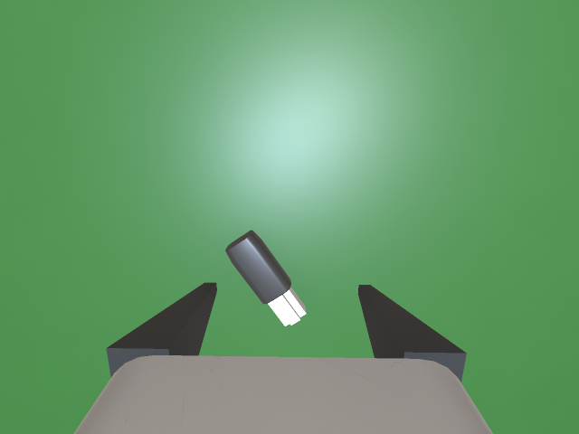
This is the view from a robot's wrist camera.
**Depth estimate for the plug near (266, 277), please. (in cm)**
15.1

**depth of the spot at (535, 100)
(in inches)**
5.8

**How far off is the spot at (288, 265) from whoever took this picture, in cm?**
16.3

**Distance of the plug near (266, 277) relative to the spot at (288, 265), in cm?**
1.5

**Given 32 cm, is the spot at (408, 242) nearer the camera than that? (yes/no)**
yes

